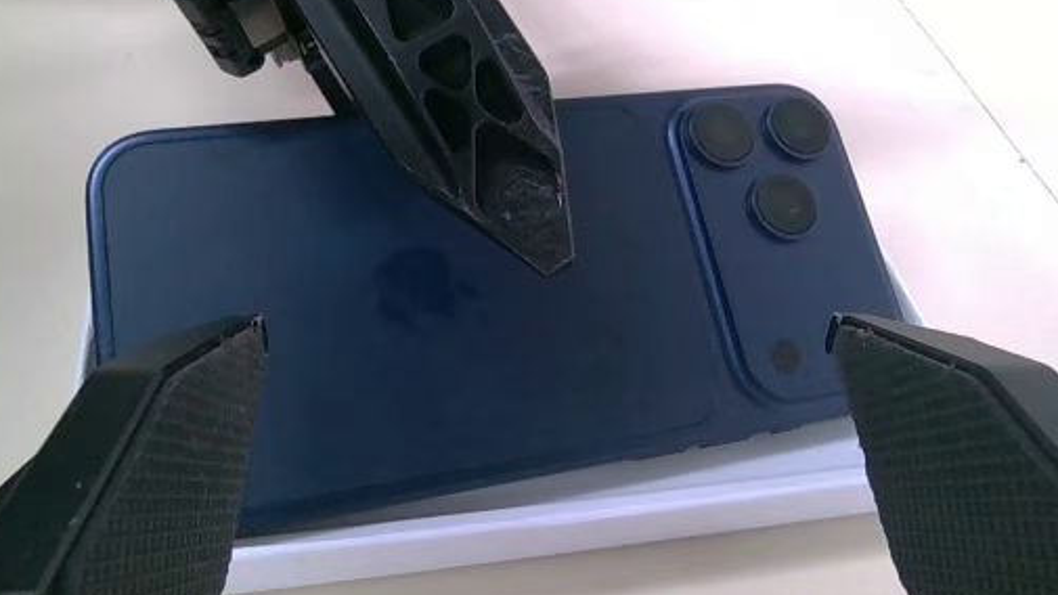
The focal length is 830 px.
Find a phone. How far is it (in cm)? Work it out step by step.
Position in the image: (755, 197)
Edge pixels: (94, 341), (888, 281)
Size in the image = sqrt((888 - 94)^2 + (341 - 281)^2) = 796 px
Physical size ≈ 16.1 cm
Depth = focal length * physical size / size in the image = 830 * 16.1 / 796 = 16.8 cm
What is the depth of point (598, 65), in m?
0.256
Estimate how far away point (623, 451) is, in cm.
15.4
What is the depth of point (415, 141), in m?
0.128
